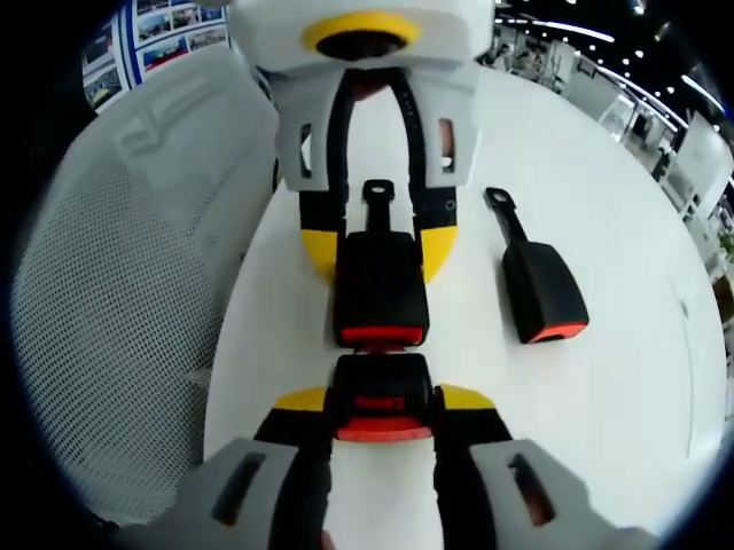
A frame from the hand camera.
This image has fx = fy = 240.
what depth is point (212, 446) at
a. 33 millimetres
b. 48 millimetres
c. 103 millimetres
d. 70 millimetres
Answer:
c
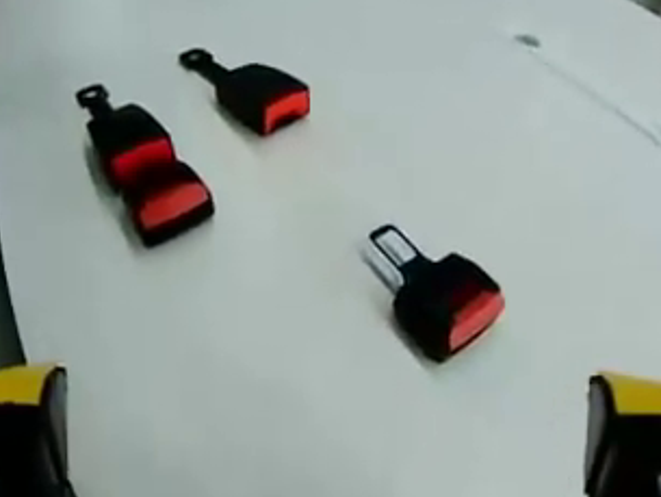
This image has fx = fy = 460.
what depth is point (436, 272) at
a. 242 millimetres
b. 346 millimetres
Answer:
a
